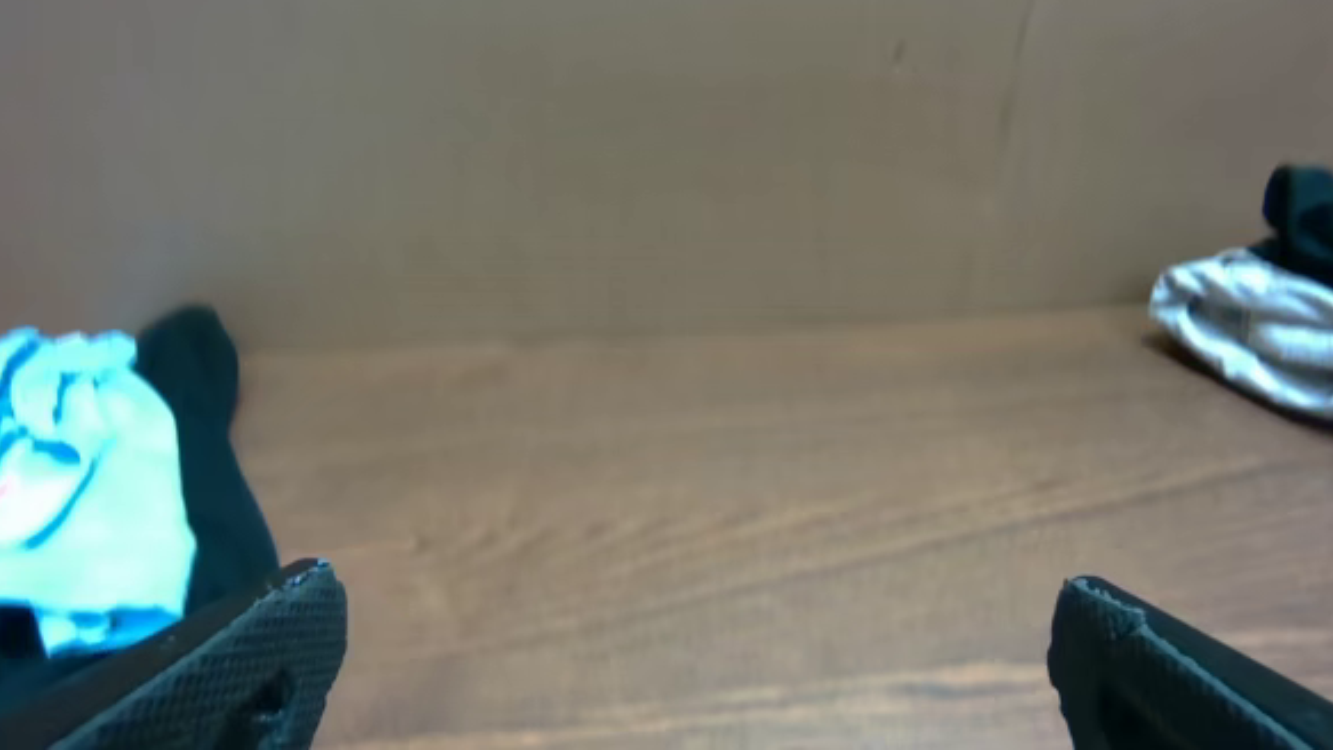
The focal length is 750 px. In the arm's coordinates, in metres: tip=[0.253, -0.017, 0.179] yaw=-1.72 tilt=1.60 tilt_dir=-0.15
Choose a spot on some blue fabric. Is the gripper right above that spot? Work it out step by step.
Blue fabric: at (78, 524)
Spot straight below the gripper: below the image
Gap right in the image ≈ -0.289 m
Gap up in the image ≈ 0.203 m
Image right, in the arm's axes = (cos(yaw), sin(yaw)) = (cos(-1.72), sin(-1.72)) = (-0.149, -0.989)
Image up, in the arm's axes = (-sin(yaw), cos(yaw)) = (0.989, -0.149)
Move = gap right · image right + gap up · image up = -0.289 · (-0.149, -0.989) + 0.203 · (0.989, -0.149) = (0.244, 0.256) m
Target = tip + move = (0.253, -0.017) + (0.244, 0.256) = (0.497, 0.239) m
Length of the move = √(0.244² + 0.256²) = 0.354 m
Lined up (within 0.02 m)? 0.354 ≥ 0.02, so no
